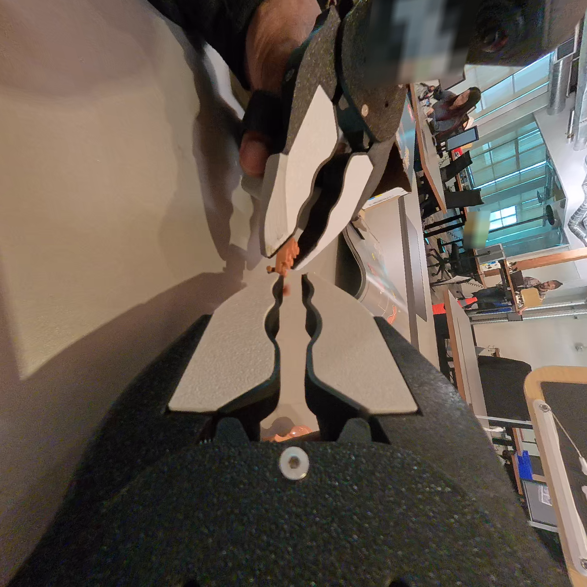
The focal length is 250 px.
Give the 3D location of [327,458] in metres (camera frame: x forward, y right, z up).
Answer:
(0.050, 0.007, -0.034)

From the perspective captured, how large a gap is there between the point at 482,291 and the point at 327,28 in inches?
231.34

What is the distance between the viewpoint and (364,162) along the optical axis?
0.547 ft

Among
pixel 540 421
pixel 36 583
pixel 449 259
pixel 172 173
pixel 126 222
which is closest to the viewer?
pixel 36 583

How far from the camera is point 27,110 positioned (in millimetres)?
114

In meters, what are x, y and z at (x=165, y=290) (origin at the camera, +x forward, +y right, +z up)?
(0.145, -0.075, 0.002)

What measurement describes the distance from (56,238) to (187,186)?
0.082 meters

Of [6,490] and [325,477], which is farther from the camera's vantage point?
[6,490]

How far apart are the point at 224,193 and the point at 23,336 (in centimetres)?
14.4

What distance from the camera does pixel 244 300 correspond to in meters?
0.103

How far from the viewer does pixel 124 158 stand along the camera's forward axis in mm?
142

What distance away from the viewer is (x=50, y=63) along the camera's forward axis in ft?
0.405

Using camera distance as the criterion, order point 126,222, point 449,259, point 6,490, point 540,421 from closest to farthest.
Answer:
1. point 6,490
2. point 126,222
3. point 540,421
4. point 449,259

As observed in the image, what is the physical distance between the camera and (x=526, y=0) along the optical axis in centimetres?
9.3

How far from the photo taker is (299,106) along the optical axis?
124 mm

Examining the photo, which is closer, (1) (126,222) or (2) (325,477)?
(2) (325,477)

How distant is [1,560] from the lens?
86 millimetres

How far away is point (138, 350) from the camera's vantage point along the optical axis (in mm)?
129

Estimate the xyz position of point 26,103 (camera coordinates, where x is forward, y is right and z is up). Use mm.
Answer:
(114, -123, 88)

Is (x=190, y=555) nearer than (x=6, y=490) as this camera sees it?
Yes

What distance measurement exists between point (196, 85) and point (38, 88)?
0.108 meters

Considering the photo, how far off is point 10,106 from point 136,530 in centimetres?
17.2

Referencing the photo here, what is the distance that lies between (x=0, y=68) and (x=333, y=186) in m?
0.168
